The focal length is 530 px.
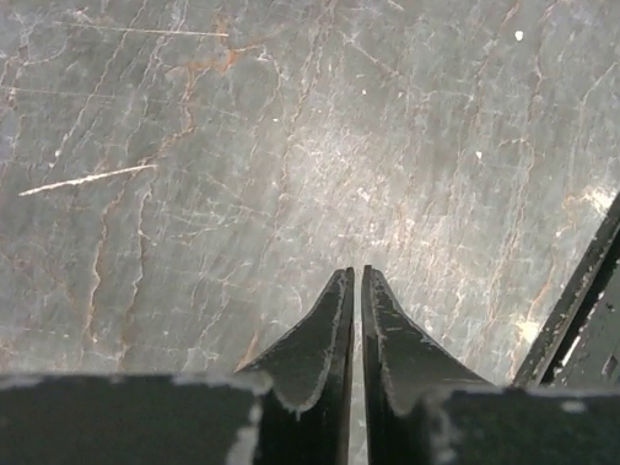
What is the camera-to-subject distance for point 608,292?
40.7 cm

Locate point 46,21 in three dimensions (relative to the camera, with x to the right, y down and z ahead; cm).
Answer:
(-14.1, -11.4, 29.5)

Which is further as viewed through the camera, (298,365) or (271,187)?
(271,187)

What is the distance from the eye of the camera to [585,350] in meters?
0.40

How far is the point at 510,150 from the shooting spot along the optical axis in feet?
1.24

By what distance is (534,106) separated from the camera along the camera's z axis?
1.258 feet

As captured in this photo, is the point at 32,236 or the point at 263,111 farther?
the point at 263,111

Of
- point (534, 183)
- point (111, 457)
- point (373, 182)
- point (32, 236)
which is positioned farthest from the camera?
point (534, 183)

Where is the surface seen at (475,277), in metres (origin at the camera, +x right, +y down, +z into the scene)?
(0.120, 0.033, 0.374)

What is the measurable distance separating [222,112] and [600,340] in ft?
1.11

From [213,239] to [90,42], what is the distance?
0.13 meters

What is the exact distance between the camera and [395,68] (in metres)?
0.35

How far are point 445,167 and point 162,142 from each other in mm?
187

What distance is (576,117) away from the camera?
39.5 cm

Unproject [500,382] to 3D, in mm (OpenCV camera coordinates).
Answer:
(141, 111, 383)

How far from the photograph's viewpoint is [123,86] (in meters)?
0.31

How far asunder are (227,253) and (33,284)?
0.338 feet

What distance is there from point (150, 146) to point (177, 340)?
0.11 metres

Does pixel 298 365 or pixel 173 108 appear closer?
pixel 298 365

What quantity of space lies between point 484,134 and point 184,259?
22.4cm

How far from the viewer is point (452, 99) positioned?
1.194ft

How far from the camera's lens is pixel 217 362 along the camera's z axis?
0.33 metres

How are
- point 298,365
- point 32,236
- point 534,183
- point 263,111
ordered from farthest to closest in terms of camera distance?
1. point 534,183
2. point 263,111
3. point 32,236
4. point 298,365
